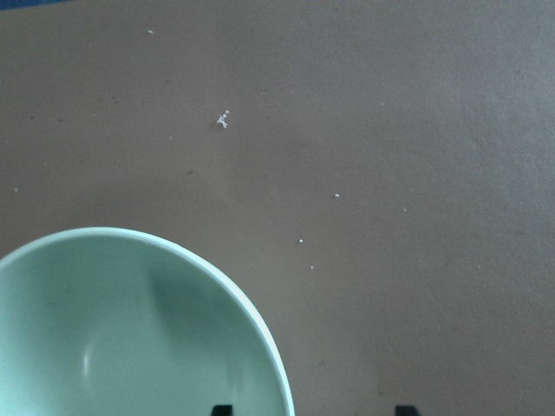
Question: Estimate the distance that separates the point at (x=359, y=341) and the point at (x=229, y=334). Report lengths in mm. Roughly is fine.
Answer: 58 millimetres

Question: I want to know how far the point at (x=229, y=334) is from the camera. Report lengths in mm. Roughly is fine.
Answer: 177 millimetres

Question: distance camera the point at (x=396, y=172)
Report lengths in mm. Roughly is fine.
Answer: 182 millimetres

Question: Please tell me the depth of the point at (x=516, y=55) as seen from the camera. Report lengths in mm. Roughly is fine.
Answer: 179 millimetres

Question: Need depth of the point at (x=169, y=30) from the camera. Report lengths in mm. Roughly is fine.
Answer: 201 millimetres

